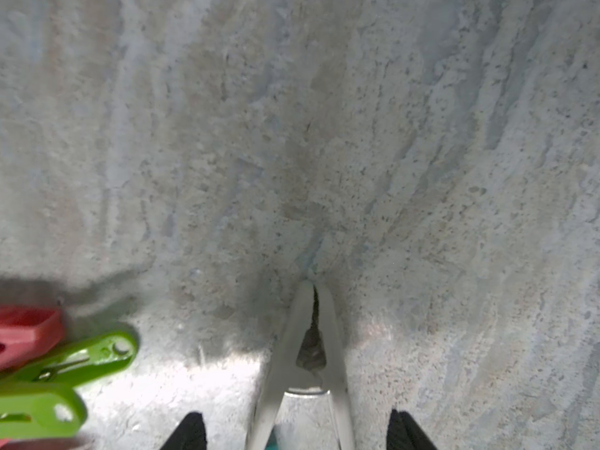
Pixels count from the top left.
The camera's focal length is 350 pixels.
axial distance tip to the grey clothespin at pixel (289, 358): 2.2 cm.
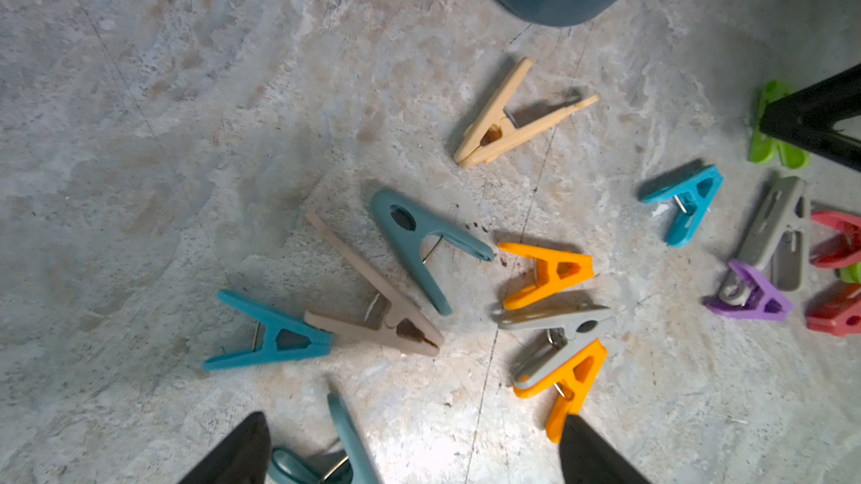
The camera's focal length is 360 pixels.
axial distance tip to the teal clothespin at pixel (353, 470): 2.1 cm.
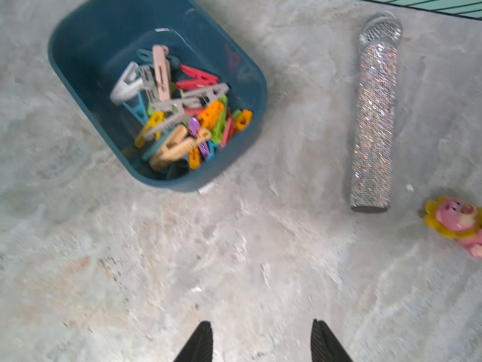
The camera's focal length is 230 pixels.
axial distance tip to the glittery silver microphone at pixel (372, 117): 21.1 cm.
